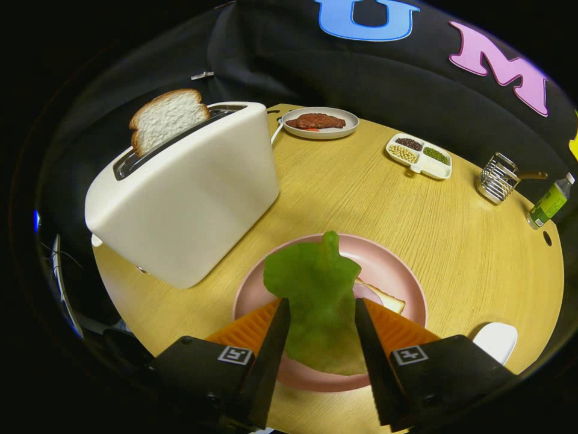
estimated depth of pixel (x=321, y=135) = 39.3 centimetres
the white toaster seen at (x=189, y=199) camera distance = 16.0 centimetres
the round wooden table seen at (x=448, y=229) depth from viewpoint = 23.4 centimetres
depth at the pink plate seen at (x=403, y=271) = 17.8 centimetres
